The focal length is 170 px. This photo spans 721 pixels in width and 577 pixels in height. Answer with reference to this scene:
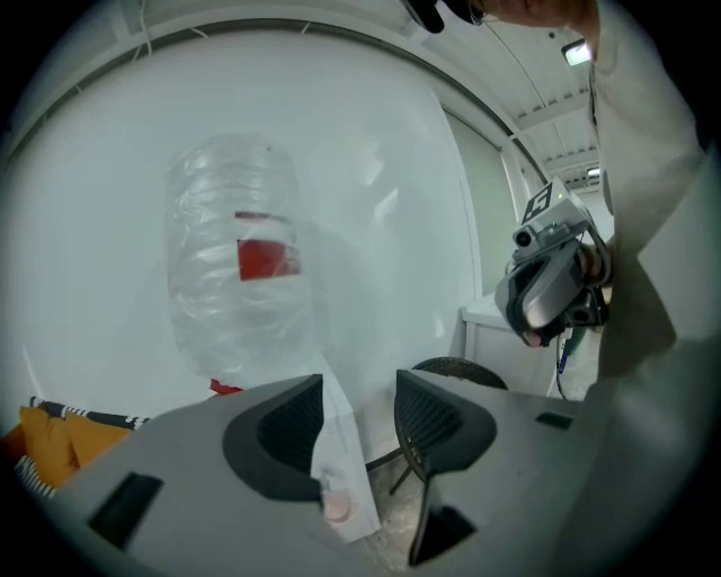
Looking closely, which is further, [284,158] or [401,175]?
[401,175]

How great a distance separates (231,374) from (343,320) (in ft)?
1.291

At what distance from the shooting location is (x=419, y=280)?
70.4cm

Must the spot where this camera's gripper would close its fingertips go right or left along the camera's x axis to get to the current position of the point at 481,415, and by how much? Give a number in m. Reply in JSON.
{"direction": "right", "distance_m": 0.041}

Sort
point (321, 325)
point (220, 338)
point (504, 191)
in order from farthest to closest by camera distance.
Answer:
point (504, 191)
point (321, 325)
point (220, 338)

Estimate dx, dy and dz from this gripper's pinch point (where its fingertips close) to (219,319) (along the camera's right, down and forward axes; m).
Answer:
(-0.203, -0.012, 0.083)

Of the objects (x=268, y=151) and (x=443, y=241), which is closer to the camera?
(x=268, y=151)

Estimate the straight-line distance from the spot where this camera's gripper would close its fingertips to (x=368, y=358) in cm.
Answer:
55.6

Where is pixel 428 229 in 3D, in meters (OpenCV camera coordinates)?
(0.311, -0.276, 0.720)

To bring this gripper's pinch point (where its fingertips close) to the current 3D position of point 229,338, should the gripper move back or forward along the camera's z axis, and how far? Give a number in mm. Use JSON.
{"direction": "forward", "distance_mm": 91}

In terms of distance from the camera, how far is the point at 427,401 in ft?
0.256

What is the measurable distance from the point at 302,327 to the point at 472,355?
0.912m

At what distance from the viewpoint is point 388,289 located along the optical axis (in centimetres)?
64.3

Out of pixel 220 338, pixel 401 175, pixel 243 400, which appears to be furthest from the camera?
pixel 401 175

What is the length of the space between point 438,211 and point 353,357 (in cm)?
77.1

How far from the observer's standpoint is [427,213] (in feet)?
2.349

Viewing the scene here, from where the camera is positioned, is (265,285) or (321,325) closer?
(265,285)

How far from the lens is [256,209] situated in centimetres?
21.8

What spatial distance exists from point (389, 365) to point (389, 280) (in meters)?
0.353

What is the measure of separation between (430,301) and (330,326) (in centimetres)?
46.0

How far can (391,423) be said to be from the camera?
0.691 meters

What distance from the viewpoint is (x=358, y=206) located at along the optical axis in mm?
585

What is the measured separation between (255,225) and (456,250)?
88.5 cm

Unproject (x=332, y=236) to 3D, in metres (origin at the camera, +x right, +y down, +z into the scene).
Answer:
(-0.093, -0.181, 0.551)

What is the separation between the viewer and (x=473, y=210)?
881 millimetres

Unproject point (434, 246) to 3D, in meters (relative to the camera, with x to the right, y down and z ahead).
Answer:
(0.340, -0.202, 0.734)

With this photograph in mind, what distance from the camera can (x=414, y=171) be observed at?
26.94 inches
